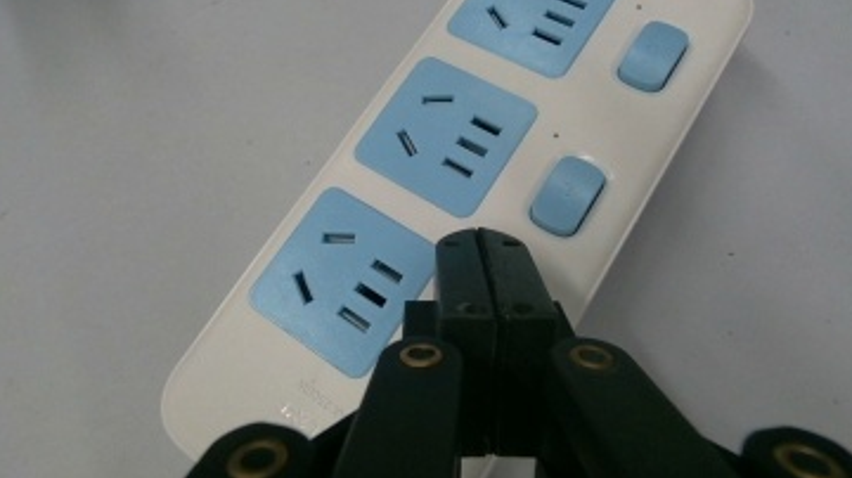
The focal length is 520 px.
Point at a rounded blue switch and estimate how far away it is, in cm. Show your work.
Pixel: (576, 181)
Edge pixels: (547, 228), (587, 161)
Size in the image = √((587 - 547)² + (228 - 161)²) = 78 px
Physical size ≈ 1.8 cm
Depth = focal length · physical size / size in the image = 520 · 1.8 / 78 = 12.0 cm
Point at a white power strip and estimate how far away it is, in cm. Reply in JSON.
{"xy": [519, 131], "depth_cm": 12.1}
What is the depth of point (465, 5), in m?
0.136
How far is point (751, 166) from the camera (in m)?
0.140
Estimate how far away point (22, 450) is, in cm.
14.5
